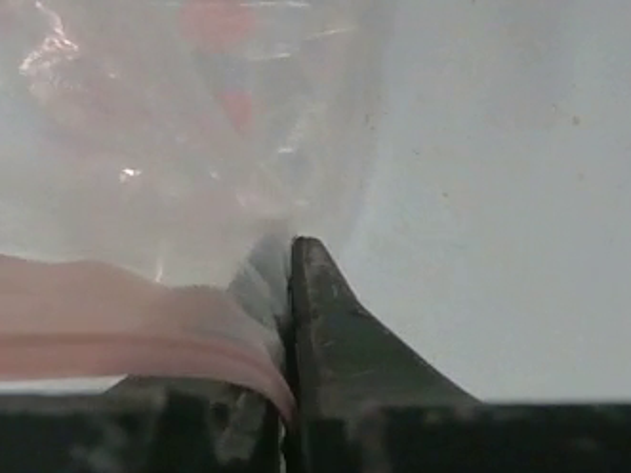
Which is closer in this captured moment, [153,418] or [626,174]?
[153,418]

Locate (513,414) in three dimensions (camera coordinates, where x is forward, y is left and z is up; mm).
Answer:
(36, -8, -7)

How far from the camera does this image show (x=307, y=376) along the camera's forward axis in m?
0.086

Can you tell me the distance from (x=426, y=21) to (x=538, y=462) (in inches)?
10.52

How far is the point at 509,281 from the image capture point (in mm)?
274

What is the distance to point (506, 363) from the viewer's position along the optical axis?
276 millimetres

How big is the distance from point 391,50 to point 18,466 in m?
0.274

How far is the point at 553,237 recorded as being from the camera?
10.46 inches

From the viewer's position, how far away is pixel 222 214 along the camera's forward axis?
0.303m

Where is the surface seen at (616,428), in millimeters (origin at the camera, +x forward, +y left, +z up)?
(35, -12, -8)

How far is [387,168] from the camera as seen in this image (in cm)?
29.6

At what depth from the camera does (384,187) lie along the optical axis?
297mm

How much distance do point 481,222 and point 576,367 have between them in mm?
55

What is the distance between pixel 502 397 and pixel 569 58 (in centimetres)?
11.3

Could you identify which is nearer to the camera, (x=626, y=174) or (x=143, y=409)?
(x=143, y=409)

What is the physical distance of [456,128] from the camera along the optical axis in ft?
0.924

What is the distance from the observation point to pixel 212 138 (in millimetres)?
303

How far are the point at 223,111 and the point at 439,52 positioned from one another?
8.2cm

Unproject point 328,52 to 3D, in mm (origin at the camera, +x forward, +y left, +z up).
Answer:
(301, -5, 69)

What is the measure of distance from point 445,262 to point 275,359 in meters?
0.199
